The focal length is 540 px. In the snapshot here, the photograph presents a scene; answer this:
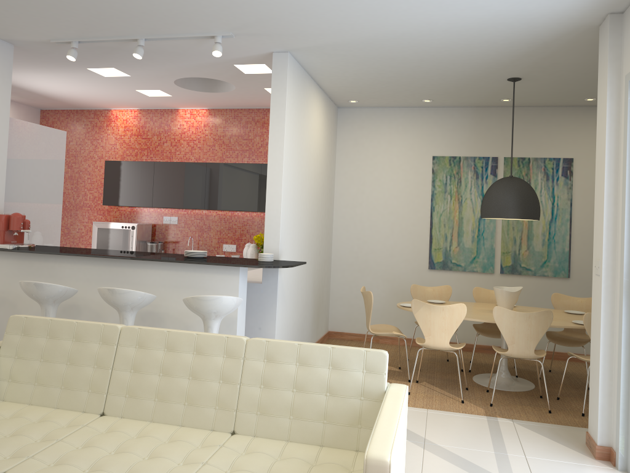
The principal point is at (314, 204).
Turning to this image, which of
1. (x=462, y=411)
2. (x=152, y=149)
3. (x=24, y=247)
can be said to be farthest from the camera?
(x=152, y=149)

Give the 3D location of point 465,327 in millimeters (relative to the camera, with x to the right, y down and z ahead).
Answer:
(1957, 1607, 7084)

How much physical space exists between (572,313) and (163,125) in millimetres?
6053

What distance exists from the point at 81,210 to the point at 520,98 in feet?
21.5

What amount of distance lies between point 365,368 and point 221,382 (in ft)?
2.61

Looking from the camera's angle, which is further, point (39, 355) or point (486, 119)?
point (486, 119)

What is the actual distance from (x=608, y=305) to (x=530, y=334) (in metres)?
1.10

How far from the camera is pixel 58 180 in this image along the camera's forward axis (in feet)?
20.7

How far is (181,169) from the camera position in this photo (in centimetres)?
773

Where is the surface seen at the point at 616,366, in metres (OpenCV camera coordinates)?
(2.10, 1.13, 3.80)

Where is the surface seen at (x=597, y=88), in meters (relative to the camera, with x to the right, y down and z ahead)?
(3.12, -1.28, 6.02)

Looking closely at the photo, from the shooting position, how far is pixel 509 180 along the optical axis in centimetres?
563

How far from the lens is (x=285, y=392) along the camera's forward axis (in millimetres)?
2890

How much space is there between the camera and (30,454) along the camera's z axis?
2551 mm

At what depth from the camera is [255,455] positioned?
8.65 ft

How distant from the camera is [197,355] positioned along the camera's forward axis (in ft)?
10.0

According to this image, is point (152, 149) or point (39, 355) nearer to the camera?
point (39, 355)

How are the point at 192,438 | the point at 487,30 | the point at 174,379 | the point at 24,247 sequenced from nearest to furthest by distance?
the point at 192,438 → the point at 174,379 → the point at 487,30 → the point at 24,247

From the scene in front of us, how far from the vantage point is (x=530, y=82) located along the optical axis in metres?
5.89

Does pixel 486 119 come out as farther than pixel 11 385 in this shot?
Yes

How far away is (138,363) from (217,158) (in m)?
5.14

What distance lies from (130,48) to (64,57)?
94 cm

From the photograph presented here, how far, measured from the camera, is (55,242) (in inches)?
248
